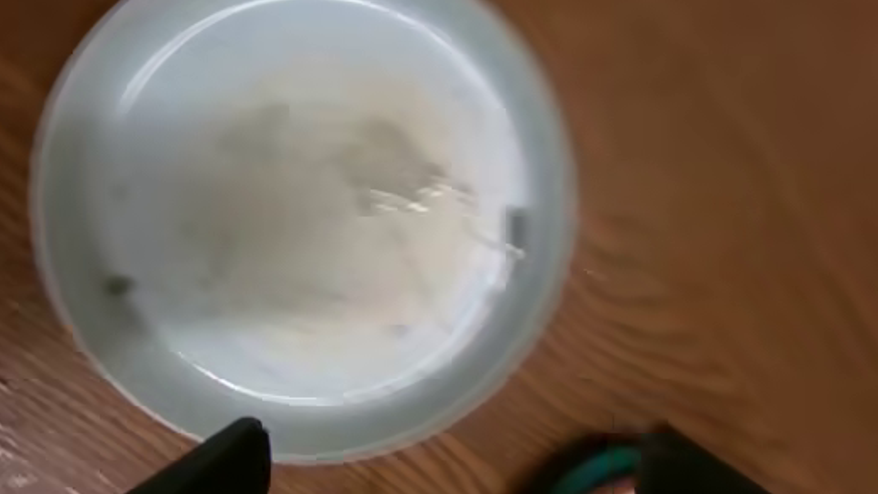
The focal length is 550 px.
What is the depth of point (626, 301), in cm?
26.7
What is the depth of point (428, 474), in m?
0.244
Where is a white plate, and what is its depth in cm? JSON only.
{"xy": [303, 192], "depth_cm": 20.3}
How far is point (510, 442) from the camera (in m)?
0.257
